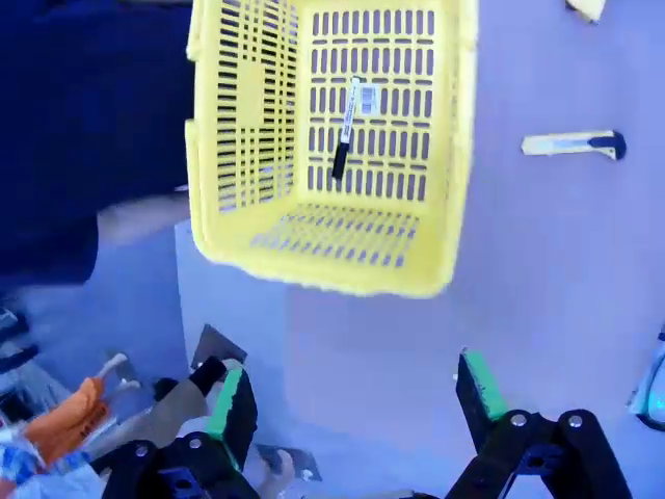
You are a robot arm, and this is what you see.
**Question:** What's the 3D distance the marker at x=345, y=126 to the surface at x=149, y=314 in cm? Number only.
**Answer:** 201.5

**Question:** Along the viewing direction, how far away is the marker at x=345, y=126 in cm? Number only.
**Answer:** 47.1

**Question:** If I'm looking through this camera, how far away is the surface at x=552, y=342 in cm? Number only.
**Answer:** 47.3

**Question:** Who's farther from the camera here, the surface at x=321, y=296 or the surface at x=260, y=137?
**Answer:** surface at x=321, y=296

